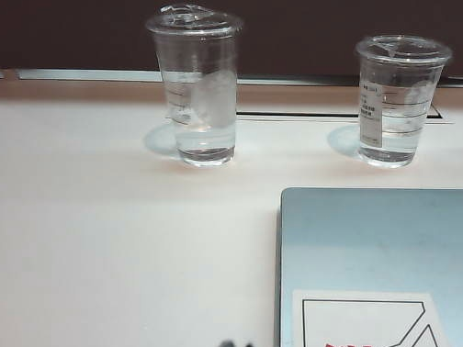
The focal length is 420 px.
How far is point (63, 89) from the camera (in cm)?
67.6
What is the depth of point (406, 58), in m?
0.394
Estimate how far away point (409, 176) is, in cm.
45.1
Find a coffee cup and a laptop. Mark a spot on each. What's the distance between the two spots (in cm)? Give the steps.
Coffee cup: at (400, 98), depth ≈ 41.5 cm
Laptop: at (420, 245), depth ≈ 32.0 cm
Difference across the image ≈ 13.5 cm
Depth difference = 41.5 − 32.0 = 9.5 cm
Straight-line distance = √(difference across the image² + depth difference²) = √(13.5² + 9.5²) = 16.5 cm
